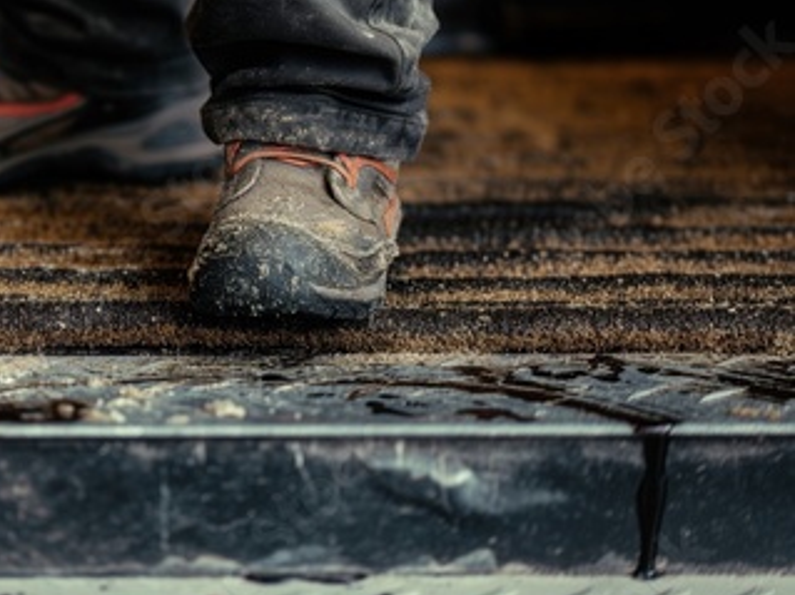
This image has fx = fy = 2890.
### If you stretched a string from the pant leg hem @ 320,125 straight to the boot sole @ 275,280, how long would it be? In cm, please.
Approximately 11 centimetres

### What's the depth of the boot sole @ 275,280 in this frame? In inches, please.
Approximately 61 inches

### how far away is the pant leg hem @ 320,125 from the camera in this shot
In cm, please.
Approximately 161 centimetres

